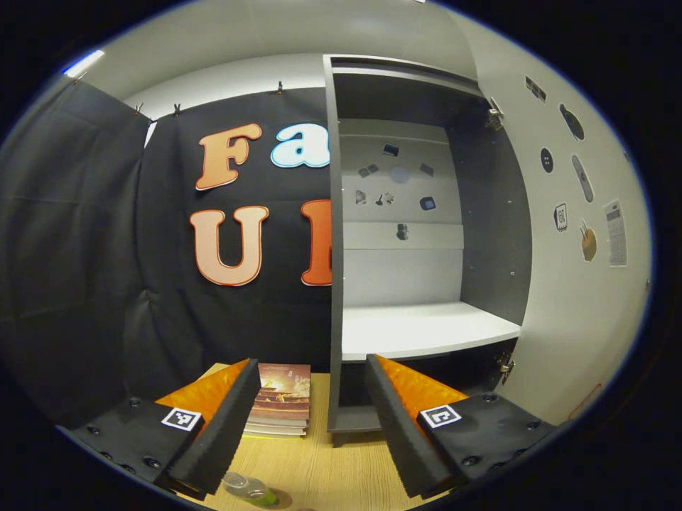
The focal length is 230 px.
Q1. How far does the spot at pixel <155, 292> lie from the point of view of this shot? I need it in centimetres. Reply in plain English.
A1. From where the picture was taken, the spot at pixel <155, 292> is about 68.4 cm away.

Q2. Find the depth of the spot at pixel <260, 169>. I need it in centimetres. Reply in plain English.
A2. Measured from the camera, the spot at pixel <260, 169> is 75.9 cm away.

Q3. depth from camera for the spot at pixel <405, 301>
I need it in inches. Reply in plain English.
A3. Along the camera's viewing axis, the spot at pixel <405, 301> is 23.5 in out.

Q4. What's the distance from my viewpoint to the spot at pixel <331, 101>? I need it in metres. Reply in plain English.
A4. The camera sees the spot at pixel <331, 101> at a depth of 0.290 m.

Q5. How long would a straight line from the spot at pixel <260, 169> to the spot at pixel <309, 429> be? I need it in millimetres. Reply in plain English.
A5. The real-world distance between the spot at pixel <260, 169> and the spot at pixel <309, 429> is approximately 963 mm.

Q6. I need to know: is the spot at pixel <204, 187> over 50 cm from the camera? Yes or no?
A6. yes

